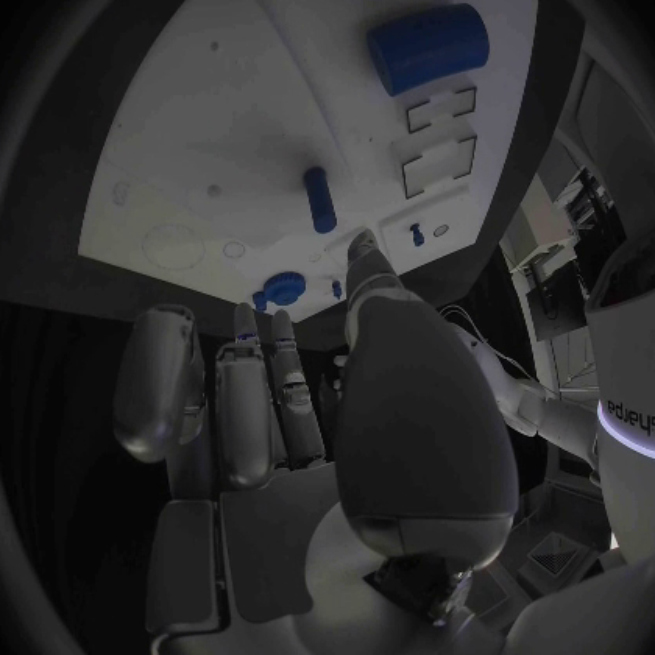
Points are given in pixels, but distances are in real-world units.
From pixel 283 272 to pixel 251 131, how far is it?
17.0cm

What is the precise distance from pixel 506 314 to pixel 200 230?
4.871ft

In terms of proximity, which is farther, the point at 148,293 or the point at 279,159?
the point at 148,293

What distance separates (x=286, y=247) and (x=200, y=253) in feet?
0.303

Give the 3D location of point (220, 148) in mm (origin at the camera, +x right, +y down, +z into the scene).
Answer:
(-64, -88, 101)

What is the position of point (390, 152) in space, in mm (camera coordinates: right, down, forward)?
(52, -117, 147)

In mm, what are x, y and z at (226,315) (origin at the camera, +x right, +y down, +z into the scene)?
(-168, -17, 326)

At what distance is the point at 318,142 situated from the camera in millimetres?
119

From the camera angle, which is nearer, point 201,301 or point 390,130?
point 390,130

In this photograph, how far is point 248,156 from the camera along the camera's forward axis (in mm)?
113

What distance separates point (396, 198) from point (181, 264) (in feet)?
0.762

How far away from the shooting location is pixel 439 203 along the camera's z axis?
0.202 m

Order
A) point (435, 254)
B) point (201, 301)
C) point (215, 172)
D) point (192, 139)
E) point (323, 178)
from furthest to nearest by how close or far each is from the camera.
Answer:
1. point (435, 254)
2. point (201, 301)
3. point (323, 178)
4. point (215, 172)
5. point (192, 139)

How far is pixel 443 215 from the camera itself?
22.4 centimetres

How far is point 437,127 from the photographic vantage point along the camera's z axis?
0.380 feet

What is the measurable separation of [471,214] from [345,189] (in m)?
0.205

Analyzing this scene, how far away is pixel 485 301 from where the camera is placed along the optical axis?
1.082 metres

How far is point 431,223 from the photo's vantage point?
23.4 cm

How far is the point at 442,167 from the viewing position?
144mm

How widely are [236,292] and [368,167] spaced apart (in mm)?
209

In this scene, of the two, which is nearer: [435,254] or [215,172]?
[215,172]

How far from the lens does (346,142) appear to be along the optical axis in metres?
0.135

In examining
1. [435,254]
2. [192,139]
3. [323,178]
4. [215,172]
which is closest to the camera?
[192,139]
